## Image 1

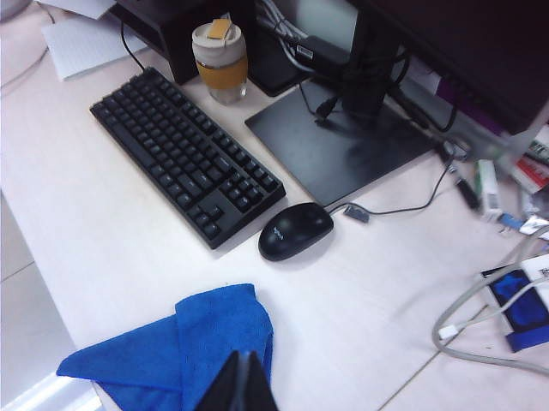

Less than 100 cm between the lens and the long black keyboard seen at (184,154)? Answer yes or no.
Yes
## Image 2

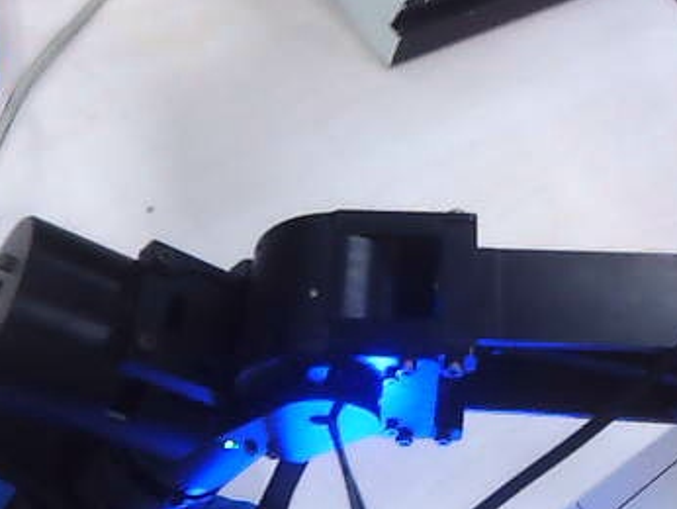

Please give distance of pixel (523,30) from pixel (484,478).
Roughly 38.5 cm.
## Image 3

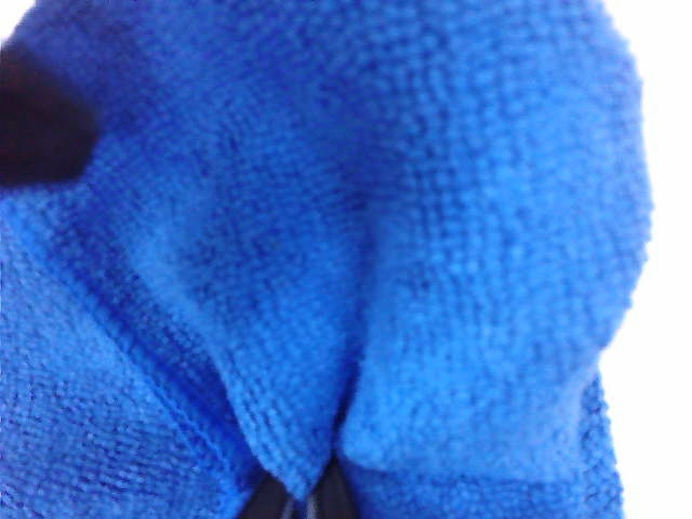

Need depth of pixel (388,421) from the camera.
It's about 7.3 cm away.
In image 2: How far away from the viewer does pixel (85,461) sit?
Around 33.2 cm.
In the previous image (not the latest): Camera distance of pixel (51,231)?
Its depth is about 26.2 cm.
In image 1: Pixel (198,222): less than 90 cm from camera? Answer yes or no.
Yes
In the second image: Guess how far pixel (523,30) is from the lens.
74.6 cm or so.
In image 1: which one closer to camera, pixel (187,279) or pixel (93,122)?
Pretty sure it's pixel (187,279).
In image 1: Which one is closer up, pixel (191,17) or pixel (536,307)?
Closer: pixel (536,307)
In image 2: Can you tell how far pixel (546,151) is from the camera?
68.9 cm or so.
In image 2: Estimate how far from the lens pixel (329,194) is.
The depth is 60.4 cm.
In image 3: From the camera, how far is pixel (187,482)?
It's about 9.9 cm away.
